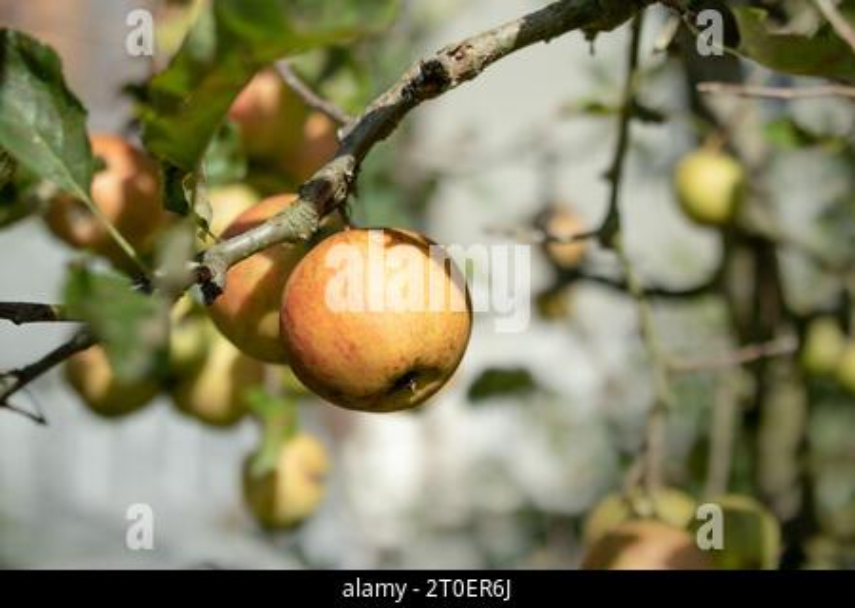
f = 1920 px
[request] How wide must the gripper open to fit around the ripe yellow apple seen at (375, 320)? A rough figure will do.
[reply] About 3 inches.
[request] Is the small green apple seen at (709, 187) small enough across to fit a 5 inches opening? (yes/no)
[reply] Yes.
[request] how far between the ripe yellow apple seen at (375, 320) and the thin twig seen at (633, 284)
A rough figure will do.
[reply] About 12 inches.
[request] I'd like to know the distance between the green leaf seen at (120, 320) and the small green apple seen at (709, 187). A rough figure will do.
[reply] About 29 inches.
[request] Nearer to camera: the ripe yellow apple seen at (375, 320), or the thin twig seen at (633, 284)?
[reply] The ripe yellow apple.
